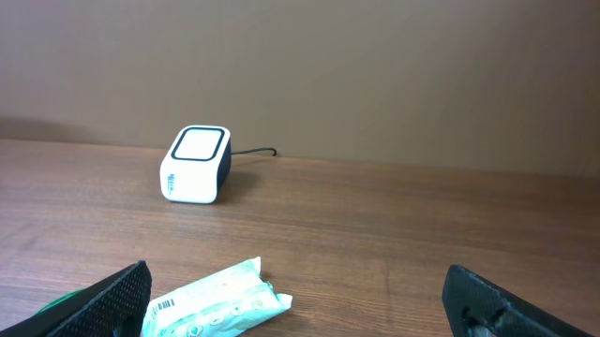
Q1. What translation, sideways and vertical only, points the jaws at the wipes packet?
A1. 0.060 m left, 0.146 m down

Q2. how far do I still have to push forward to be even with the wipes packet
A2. 0.121 m

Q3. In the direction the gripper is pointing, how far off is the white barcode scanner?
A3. 0.344 m

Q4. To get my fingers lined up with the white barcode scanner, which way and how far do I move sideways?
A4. 0.152 m left

